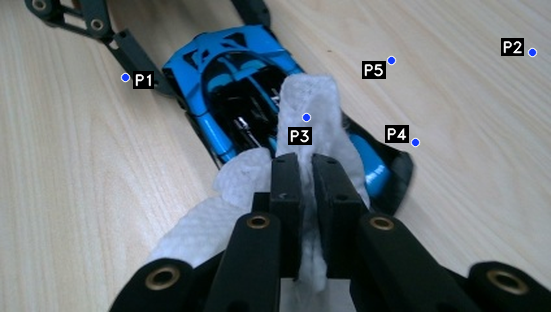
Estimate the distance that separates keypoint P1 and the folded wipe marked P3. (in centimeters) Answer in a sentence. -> It comes to 14.3 cm.
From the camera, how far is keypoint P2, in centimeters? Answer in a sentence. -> It's 18.2 cm away.
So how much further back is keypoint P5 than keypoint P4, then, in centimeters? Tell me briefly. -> Close to 2.8 cm.
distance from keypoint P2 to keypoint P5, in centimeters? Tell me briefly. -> Estimated: 9.1 cm.
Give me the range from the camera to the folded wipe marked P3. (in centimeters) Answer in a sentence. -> I'd say 9.0 cm.
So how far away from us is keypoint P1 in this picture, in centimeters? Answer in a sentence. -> It's about 18.0 cm away.
